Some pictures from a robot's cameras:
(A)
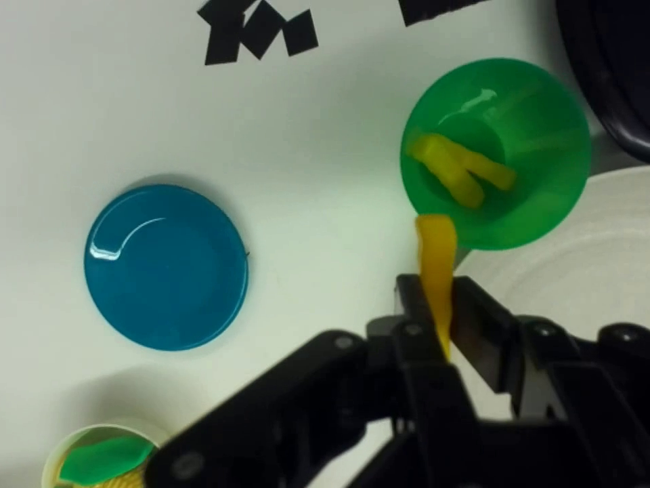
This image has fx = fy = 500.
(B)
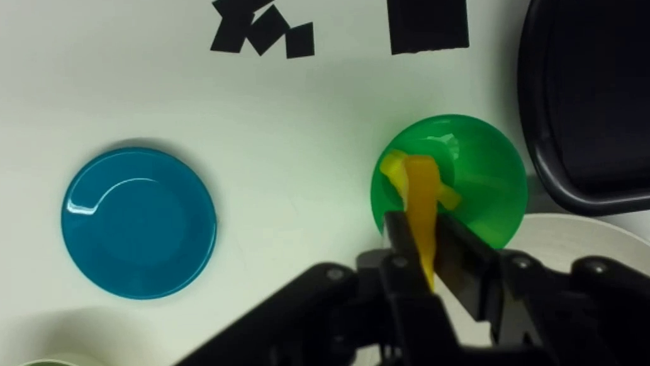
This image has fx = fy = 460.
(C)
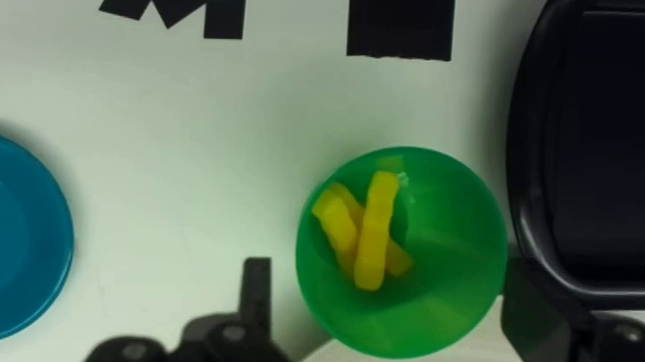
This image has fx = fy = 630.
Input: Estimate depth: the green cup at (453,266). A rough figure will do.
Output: around 26 centimeters
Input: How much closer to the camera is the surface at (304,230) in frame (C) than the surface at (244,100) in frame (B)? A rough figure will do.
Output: 6 centimeters
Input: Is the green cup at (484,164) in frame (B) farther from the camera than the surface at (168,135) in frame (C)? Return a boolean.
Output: false
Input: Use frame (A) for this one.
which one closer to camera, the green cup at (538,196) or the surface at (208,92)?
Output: the green cup at (538,196)
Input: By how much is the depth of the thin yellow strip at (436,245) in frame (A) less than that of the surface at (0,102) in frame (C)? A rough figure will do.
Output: 11 centimeters
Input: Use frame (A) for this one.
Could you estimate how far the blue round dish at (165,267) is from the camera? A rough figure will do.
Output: around 30 centimeters
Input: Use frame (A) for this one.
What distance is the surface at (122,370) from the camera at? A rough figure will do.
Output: around 32 centimeters
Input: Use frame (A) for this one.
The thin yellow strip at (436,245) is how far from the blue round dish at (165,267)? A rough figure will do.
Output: around 19 centimeters
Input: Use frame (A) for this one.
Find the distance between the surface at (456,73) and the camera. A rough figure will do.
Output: around 20 centimeters
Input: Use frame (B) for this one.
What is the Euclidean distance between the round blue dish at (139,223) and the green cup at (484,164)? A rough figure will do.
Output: around 22 centimeters
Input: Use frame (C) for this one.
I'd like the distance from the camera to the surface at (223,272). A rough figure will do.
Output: around 30 centimeters
